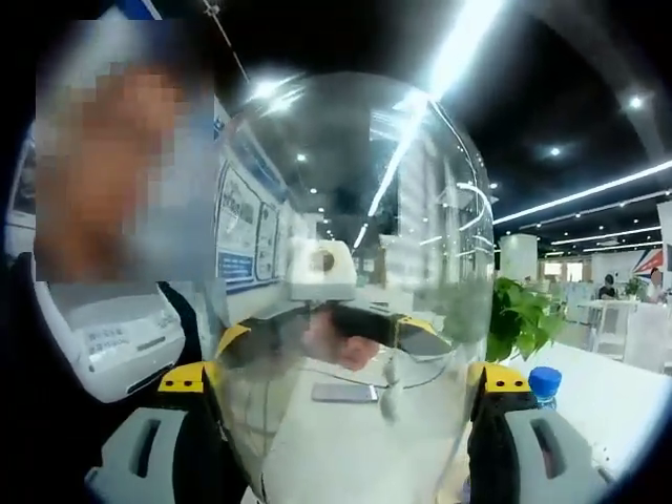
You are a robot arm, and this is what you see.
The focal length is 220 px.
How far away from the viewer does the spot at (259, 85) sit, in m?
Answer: 1.654 m.
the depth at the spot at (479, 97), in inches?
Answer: 60.2 in.
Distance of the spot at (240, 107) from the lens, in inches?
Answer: 70.5 in.
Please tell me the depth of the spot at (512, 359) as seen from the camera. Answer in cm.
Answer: 58.1 cm.
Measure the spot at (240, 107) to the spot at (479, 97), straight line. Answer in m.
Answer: 2.526 m.
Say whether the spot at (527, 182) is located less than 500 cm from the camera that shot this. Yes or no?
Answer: Yes.
